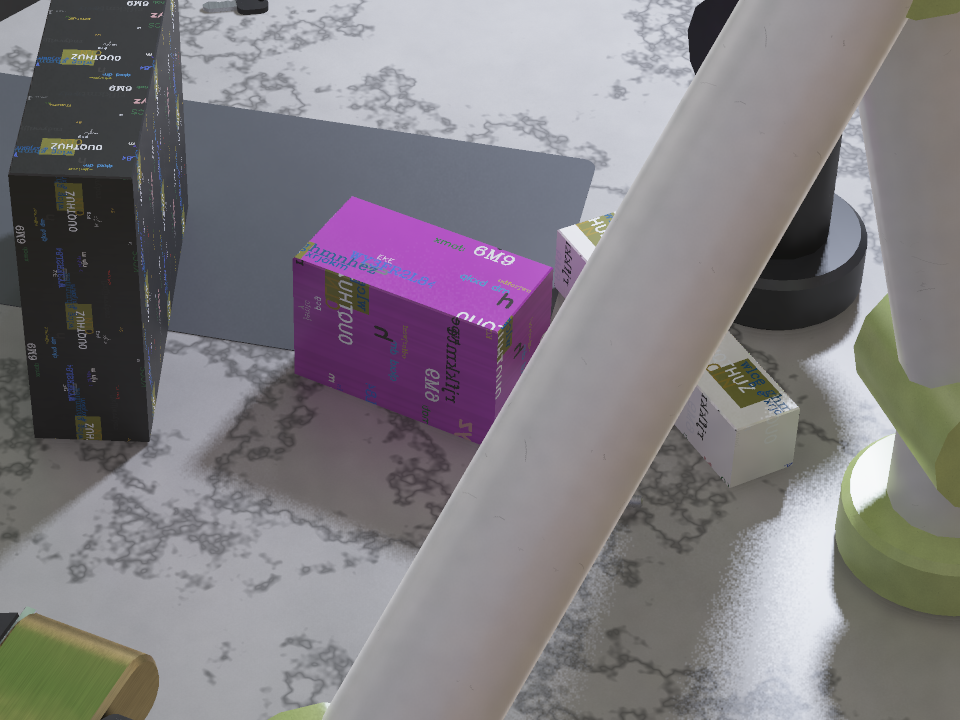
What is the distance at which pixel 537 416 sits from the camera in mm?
1100

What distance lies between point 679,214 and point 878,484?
343 mm

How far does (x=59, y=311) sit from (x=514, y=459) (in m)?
0.380

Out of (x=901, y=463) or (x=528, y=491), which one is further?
(x=901, y=463)

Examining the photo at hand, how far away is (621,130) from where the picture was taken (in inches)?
65.92

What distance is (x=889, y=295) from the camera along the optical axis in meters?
1.302

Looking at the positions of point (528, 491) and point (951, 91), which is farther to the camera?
point (951, 91)

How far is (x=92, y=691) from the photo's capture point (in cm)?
116.3

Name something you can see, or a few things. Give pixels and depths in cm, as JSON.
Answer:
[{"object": "key", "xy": [238, 6], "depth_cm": 175.4}]

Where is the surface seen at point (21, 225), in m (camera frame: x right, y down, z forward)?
(-0.220, -0.064, 1.367)

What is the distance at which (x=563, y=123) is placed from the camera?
1.678 meters

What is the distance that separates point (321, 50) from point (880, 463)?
0.493 meters

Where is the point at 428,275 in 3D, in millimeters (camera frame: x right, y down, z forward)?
(-26, -43, 1442)

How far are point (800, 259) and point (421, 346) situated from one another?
22.6 cm

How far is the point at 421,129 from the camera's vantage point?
166.9cm

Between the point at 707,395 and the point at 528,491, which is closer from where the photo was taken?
the point at 528,491

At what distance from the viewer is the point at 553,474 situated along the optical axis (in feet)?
3.590

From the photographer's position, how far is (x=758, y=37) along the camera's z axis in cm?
110.8
